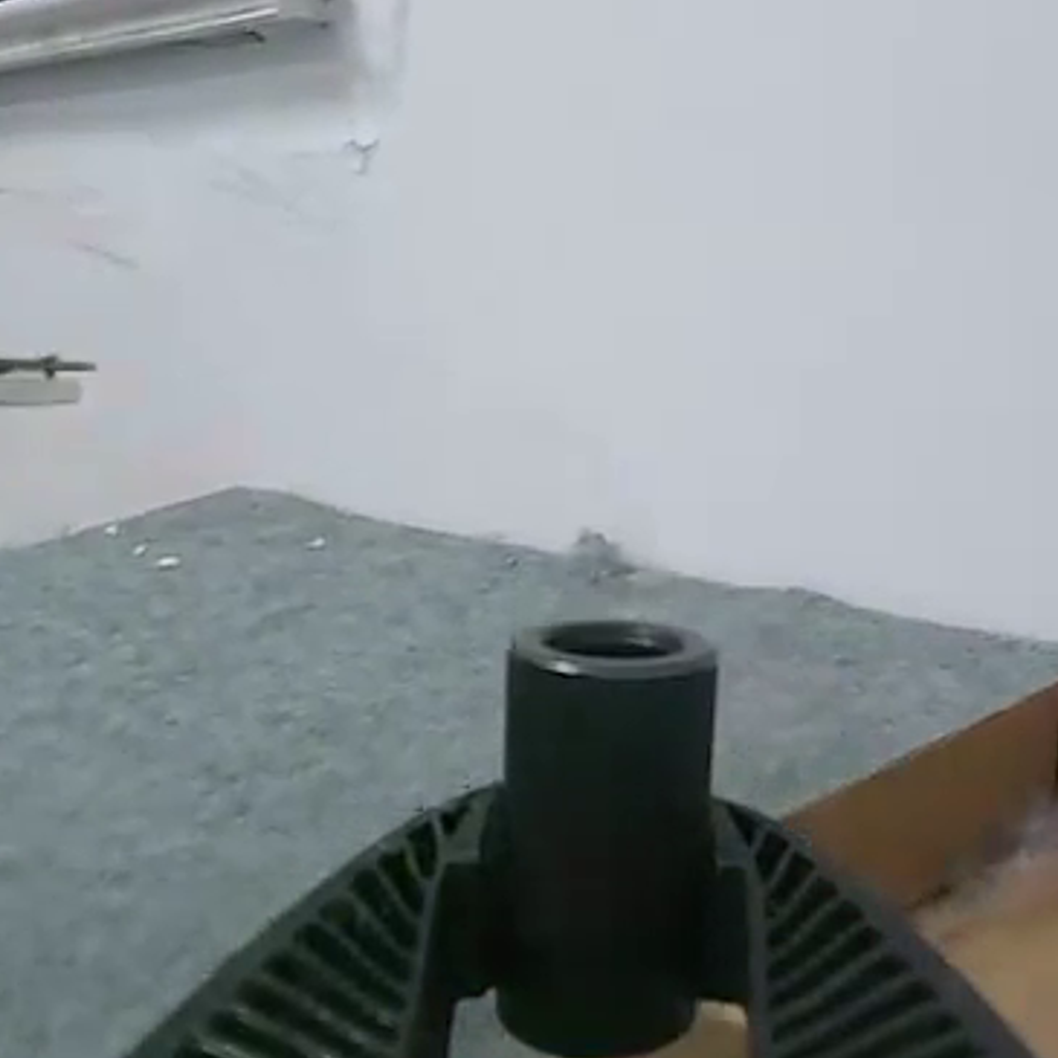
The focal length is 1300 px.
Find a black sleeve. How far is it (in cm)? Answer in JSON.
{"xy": [613, 746], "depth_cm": 11.1}
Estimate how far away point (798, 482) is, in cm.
55.4
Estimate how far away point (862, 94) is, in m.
0.489
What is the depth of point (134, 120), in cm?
74.5
